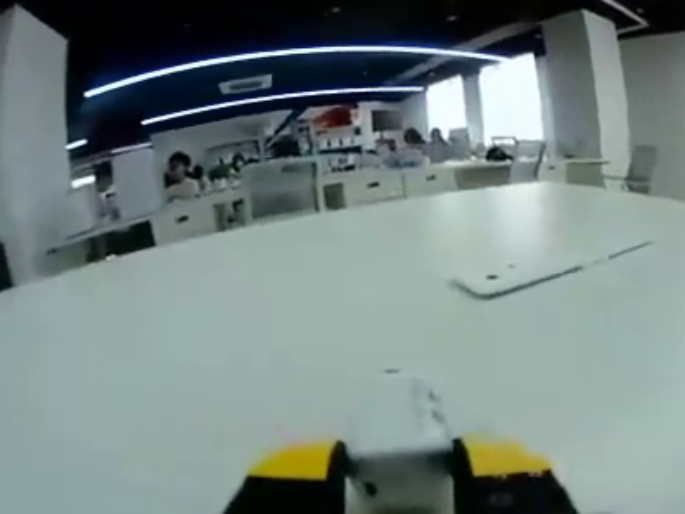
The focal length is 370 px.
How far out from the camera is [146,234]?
7.279 feet

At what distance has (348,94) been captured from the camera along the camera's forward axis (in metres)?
6.164

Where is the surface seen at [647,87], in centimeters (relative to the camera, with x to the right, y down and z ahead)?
(412.2, -247.7, 332.0)

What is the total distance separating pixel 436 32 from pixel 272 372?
5543 millimetres

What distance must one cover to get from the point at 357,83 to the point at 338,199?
475.9 centimetres

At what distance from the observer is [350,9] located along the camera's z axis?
11.709 ft

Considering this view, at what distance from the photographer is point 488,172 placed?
2.506m

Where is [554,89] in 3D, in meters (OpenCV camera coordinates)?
(2.494, -2.095, 3.548)

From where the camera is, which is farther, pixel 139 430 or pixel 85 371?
pixel 85 371

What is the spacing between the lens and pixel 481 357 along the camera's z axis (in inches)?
7.90

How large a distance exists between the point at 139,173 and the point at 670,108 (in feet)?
19.182

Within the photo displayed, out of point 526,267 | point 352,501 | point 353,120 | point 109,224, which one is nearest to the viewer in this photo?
point 352,501

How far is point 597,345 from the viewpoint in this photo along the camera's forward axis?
0.181 metres

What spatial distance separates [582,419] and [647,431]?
0.114ft

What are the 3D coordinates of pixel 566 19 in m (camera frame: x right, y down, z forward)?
(2.500, -2.867, 3.011)

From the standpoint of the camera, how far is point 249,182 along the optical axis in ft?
6.094

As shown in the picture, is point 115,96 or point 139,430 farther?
point 115,96

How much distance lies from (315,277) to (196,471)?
0.266 metres

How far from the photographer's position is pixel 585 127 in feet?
10.715

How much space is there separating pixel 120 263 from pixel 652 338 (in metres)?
0.836

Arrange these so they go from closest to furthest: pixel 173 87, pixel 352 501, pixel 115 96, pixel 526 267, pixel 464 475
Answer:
1. pixel 464 475
2. pixel 352 501
3. pixel 526 267
4. pixel 115 96
5. pixel 173 87

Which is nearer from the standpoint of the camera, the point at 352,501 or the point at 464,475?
the point at 464,475

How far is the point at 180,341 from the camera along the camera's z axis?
28.0cm
